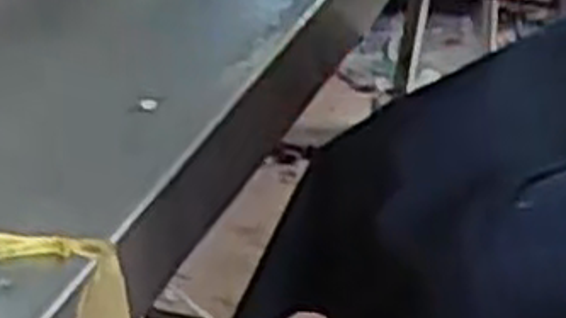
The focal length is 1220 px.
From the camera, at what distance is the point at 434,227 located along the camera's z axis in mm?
887

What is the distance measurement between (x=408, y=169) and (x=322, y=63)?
0.912 ft

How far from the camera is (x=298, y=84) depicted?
0.813 m

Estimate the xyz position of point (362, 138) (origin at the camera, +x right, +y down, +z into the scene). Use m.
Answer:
(0.067, -0.017, 1.043)

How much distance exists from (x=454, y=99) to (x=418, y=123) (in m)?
0.039

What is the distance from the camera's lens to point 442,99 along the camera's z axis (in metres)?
1.055

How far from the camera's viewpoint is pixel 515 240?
0.883 metres

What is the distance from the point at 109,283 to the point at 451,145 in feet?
1.949

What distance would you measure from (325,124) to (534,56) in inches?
37.54

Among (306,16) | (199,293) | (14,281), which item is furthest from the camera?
(199,293)

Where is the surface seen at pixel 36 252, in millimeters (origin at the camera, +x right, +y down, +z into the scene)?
(-109, 41, 532)

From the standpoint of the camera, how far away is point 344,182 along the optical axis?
3.438 ft

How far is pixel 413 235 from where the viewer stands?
88.8cm

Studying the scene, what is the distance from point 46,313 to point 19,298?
18 mm

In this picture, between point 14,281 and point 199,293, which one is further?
point 199,293

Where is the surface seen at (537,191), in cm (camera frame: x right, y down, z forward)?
(18.2, 2.3, 89.0)

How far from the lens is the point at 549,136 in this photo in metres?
1.090

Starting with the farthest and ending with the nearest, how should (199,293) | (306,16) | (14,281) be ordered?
(199,293) > (306,16) > (14,281)

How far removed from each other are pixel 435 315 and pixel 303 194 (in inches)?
7.26

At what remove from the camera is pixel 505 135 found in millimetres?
1080

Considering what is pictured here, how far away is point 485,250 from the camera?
2.901 feet

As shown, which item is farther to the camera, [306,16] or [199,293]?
[199,293]
